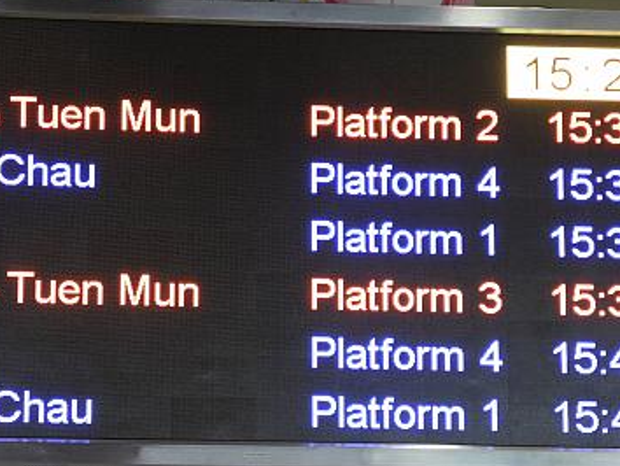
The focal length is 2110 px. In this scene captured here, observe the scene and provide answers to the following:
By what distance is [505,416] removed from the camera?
450 centimetres

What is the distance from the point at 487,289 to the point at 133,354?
79 centimetres

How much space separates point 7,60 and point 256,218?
2.14 feet

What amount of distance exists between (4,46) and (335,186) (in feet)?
2.61

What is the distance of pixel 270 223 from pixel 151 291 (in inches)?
12.0

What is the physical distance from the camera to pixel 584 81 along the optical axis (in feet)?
15.9

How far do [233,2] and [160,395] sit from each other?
3.06ft

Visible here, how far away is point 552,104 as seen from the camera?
4.80 m

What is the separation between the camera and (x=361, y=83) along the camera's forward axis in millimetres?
4777

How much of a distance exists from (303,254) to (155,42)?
59 cm

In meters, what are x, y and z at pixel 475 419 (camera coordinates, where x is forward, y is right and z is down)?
(4.49, 0.35, 0.40)

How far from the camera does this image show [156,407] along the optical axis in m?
4.44

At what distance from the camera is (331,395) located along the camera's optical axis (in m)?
4.48

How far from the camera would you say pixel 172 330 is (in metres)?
4.50

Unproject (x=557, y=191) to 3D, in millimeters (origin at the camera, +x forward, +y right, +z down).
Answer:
(4721, 553, -92)

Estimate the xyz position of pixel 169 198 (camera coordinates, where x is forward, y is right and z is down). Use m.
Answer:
(4.60, -0.31, -0.07)

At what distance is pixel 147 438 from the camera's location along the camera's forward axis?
4.41m

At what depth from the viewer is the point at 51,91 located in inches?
183
